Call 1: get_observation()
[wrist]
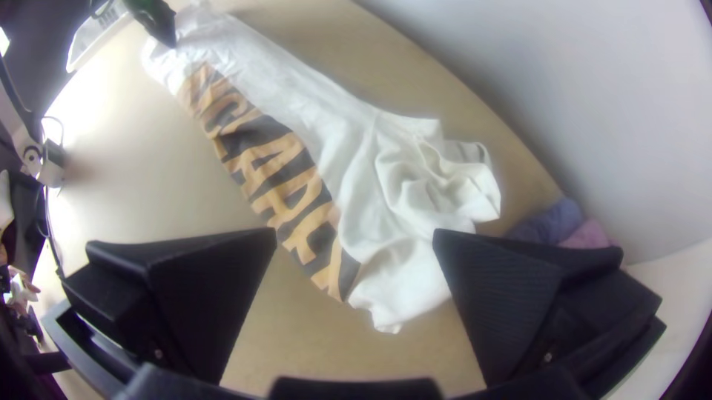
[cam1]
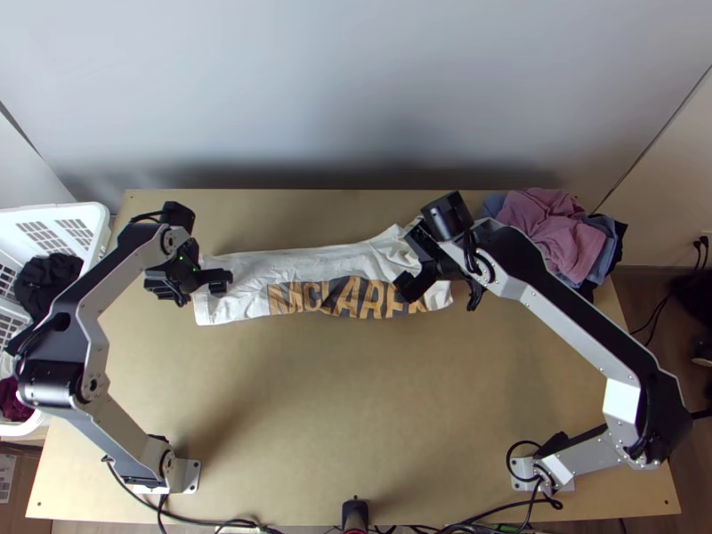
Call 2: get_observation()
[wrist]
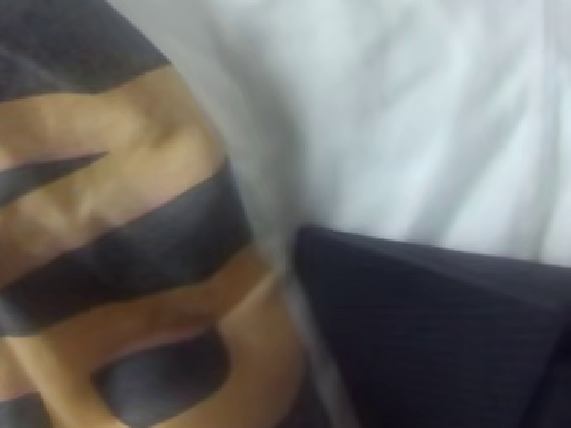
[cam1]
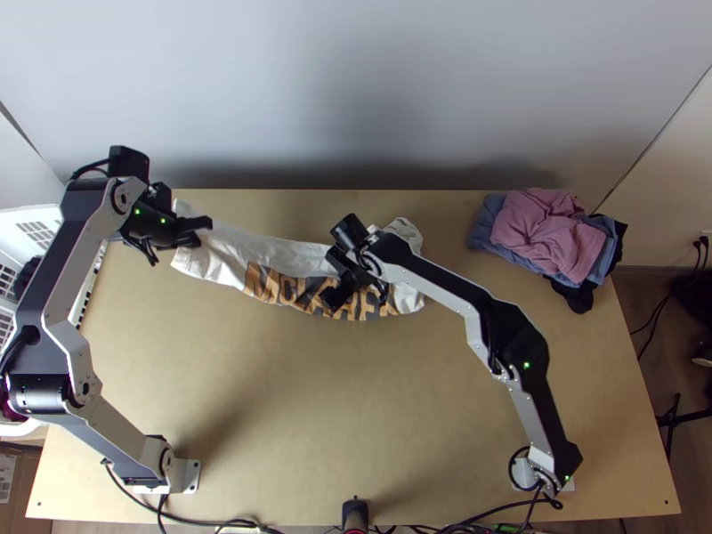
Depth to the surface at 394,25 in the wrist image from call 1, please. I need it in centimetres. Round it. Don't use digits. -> Sixty centimetres
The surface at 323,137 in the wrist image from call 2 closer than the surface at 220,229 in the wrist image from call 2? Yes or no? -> No
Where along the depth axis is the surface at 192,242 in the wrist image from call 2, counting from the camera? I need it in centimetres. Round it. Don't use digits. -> Ten centimetres
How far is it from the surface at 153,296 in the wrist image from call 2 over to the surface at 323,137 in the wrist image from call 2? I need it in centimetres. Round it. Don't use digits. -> Six centimetres
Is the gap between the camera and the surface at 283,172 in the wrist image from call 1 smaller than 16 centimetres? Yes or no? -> No
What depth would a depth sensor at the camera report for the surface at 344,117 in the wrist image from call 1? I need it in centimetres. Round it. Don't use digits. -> Thirty-two centimetres
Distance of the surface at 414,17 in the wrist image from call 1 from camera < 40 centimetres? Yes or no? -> No
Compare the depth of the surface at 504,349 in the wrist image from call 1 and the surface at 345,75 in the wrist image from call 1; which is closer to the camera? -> The surface at 504,349 in the wrist image from call 1
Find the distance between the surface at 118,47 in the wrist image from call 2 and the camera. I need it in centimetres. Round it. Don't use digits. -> Nine centimetres
